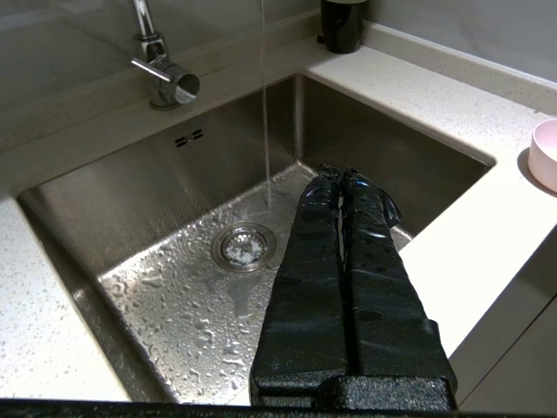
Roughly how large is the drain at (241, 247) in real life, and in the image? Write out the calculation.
Actual span ≈ 11.4 cm
Opposite edges: (212, 247), (275, 247)
Span in the image = 275 - 212 = 63 px
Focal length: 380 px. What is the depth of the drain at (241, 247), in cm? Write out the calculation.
Depth = focal length × actual span / span in the image = 380 × 11.4 / 63 = 68.8 cm
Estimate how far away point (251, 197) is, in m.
0.76
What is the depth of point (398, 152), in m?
0.63
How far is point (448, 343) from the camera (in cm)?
32.6
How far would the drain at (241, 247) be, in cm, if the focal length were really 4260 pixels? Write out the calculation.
Depth = focal length × actual span / span in the image = 4260 × 11.4 / 63 = 770.9 cm
